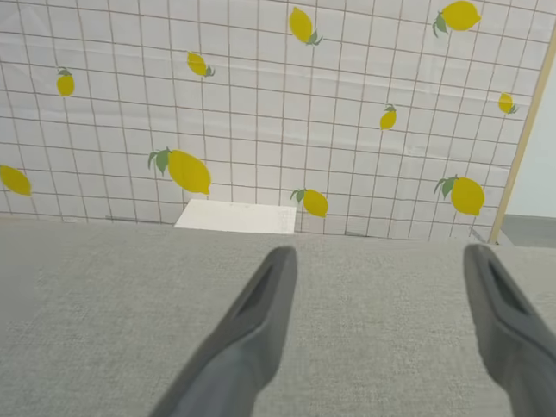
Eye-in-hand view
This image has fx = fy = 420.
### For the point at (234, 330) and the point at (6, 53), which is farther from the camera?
the point at (6, 53)

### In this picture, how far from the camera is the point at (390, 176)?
879 millimeters

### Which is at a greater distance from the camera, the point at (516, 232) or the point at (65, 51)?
the point at (516, 232)

